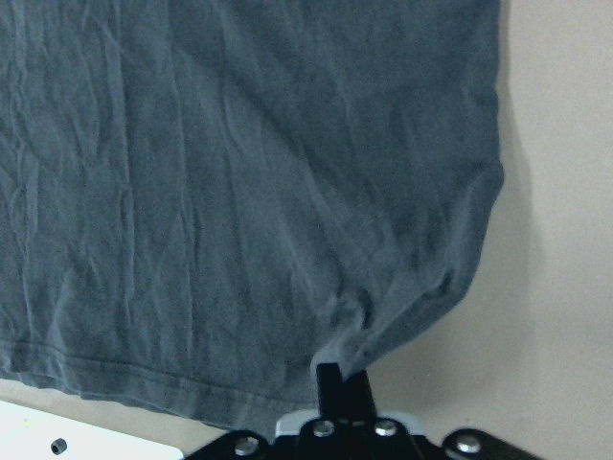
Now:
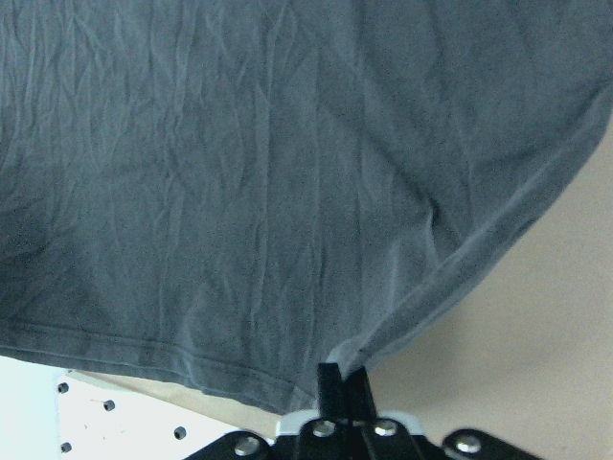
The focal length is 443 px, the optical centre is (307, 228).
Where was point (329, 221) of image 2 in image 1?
[198, 183]
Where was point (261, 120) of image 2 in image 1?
[113, 68]
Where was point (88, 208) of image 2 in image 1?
out of view
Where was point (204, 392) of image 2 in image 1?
[82, 397]
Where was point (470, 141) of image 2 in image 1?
[343, 73]
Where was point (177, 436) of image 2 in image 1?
[55, 450]
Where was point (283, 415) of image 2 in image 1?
[170, 415]
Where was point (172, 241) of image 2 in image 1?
[31, 223]
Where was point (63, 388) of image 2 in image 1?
out of view
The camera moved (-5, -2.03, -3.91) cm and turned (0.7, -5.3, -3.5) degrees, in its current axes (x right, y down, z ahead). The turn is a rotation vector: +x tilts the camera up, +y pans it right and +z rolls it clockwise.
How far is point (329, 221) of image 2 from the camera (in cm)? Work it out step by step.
In image 1: (198, 183)
Lens distortion: small
Without the rotation = (198, 183) rotated by (-0.7, 5.3, 3.5) degrees = (243, 184)
Parallax in x = 243 - 329 = -86 px
Pixels from centre = 243 - 307 = -64 px
Depth = (focal length * move right - pixels from centre * move ahead) / parallax = (443 * (-5) - (-64) * (-3.91)) / (-86) = (-2215 - 250.24) / (-86) = -2465.24 / (-86) = 28.7 cm
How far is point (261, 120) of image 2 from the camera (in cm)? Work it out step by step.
In image 1: (113, 68)
Lens distortion: small
Without the rotation = (113, 68) rotated by (-0.7, 5.3, 3.5) degrees = (170, 70)
Parallax in x = 170 - 261 = -91 px
Pixels from centre = 170 - 307 = -137 px
Depth = (focal length * move right - pixels from centre * move ahead) / parallax = (443 * (-5) - (-137) * (-3.91)) / (-91) = (-2215 - 535.67) / (-91) = -2750.67 / (-91) = 30.2 cm
